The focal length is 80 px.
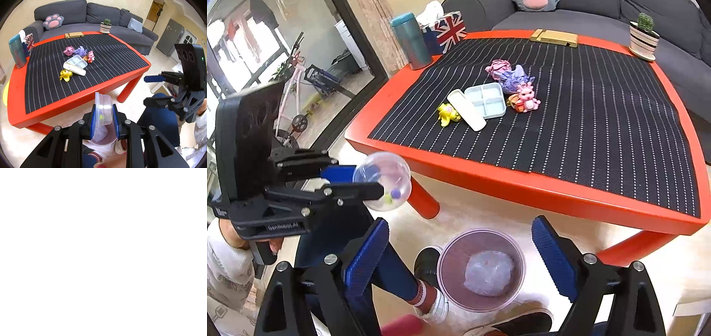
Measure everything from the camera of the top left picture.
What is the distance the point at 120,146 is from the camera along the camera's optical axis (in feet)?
1.462

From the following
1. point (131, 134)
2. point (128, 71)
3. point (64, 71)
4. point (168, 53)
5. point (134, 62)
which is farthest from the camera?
point (168, 53)

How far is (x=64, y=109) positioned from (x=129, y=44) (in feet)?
4.320

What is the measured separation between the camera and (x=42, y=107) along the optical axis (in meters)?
0.158

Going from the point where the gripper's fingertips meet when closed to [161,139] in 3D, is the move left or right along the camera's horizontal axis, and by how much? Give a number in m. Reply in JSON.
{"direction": "right", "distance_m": 0.052}

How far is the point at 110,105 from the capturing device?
0.112m

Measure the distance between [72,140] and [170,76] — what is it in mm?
218

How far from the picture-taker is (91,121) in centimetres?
8.3

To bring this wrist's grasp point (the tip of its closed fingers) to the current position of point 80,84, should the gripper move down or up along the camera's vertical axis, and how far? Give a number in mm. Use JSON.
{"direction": "up", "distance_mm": 44}

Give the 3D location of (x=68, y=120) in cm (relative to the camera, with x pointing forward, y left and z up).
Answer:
(56.4, 29.4, -26.7)

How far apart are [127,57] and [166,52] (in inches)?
134.46

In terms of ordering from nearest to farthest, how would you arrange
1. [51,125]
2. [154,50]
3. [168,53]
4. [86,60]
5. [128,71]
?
[86,60], [128,71], [51,125], [154,50], [168,53]

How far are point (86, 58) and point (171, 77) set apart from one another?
282mm

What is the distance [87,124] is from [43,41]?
59.7cm

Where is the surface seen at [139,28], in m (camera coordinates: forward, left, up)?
(1.297, -0.802, 1.328)

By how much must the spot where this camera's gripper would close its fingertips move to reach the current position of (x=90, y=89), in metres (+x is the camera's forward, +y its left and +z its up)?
(0.092, 0.038, 0.030)

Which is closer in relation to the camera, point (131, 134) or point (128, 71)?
point (131, 134)

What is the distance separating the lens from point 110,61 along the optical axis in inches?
12.68

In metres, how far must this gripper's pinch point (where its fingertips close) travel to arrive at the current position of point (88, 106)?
0.580

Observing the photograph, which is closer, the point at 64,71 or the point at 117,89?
the point at 64,71

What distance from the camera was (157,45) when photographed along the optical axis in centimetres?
251.8

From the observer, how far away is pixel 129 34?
95.1 centimetres

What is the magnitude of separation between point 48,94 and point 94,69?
0.170m

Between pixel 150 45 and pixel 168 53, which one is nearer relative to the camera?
pixel 150 45

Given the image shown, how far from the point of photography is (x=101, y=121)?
10.4cm

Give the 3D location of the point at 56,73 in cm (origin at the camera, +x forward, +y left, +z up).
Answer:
(22.8, 16.0, 4.7)

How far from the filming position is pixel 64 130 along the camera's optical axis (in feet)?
0.220
